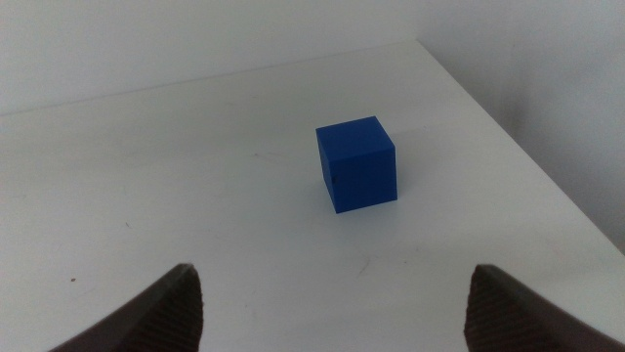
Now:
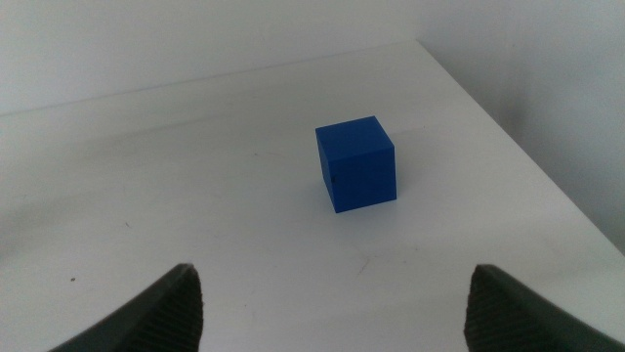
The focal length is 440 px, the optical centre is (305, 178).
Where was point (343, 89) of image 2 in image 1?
[343, 89]
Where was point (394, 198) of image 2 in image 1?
[394, 198]
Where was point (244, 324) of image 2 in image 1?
[245, 324]
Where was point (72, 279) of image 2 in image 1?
[72, 279]
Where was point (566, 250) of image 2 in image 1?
[567, 251]
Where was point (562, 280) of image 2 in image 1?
[563, 280]
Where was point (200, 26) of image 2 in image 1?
[200, 26]
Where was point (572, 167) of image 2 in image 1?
[573, 167]
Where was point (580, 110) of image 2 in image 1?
[580, 109]
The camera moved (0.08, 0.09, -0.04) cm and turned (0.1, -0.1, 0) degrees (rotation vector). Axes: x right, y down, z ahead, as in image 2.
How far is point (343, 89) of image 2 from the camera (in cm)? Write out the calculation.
Match in image 1: (343, 89)
Lens distortion: small
Without the rotation = (343, 89) rotated by (-0.1, 0.1, 0) degrees = (344, 90)
Disparity in x = 344 - 343 = 1 px, too small to triangulate
Depth ≈ 53.5 cm
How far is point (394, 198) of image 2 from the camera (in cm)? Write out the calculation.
Match in image 1: (394, 198)
Lens distortion: small
Without the rotation = (394, 198) rotated by (-0.1, 0.1, 0) degrees = (395, 199)
Disparity in x = 395 - 394 = 1 px, too small to triangulate
Depth ≈ 35.0 cm
